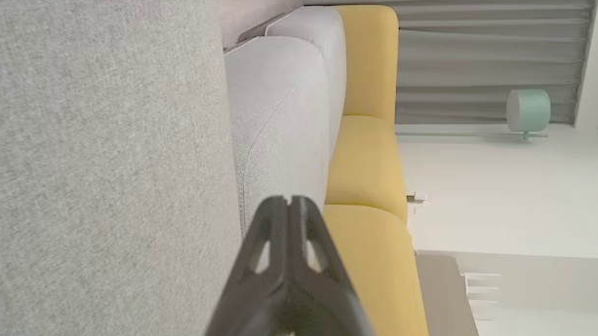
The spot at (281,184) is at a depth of 0.78 metres.
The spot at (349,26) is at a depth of 2.79 metres.
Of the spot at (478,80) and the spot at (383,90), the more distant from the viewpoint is the spot at (478,80).
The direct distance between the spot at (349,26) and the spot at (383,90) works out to 0.42 metres.
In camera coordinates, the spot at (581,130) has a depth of 3.62 metres.
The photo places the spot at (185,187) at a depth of 0.30 metres.
